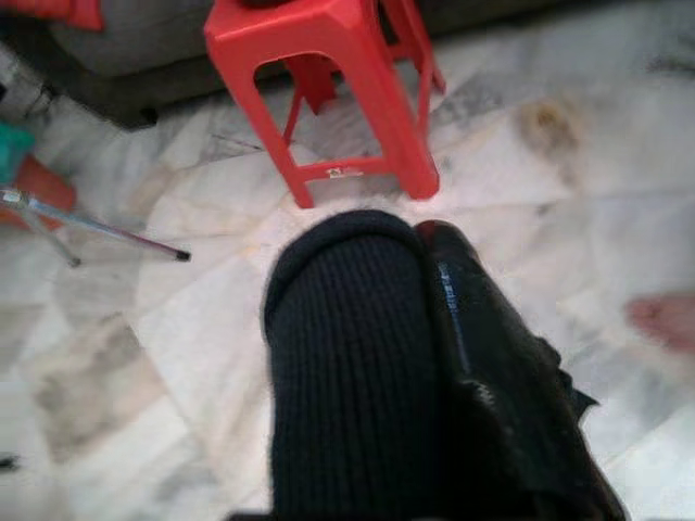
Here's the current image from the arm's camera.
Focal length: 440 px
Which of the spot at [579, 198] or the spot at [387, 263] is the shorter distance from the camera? The spot at [387, 263].
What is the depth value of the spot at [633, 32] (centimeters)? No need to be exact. 93 centimetres.
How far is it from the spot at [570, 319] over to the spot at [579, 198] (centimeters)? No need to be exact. 25 centimetres.
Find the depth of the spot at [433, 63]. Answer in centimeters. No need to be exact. 99 centimetres.
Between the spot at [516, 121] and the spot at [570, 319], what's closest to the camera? The spot at [570, 319].
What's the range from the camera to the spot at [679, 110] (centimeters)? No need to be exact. 84 centimetres.
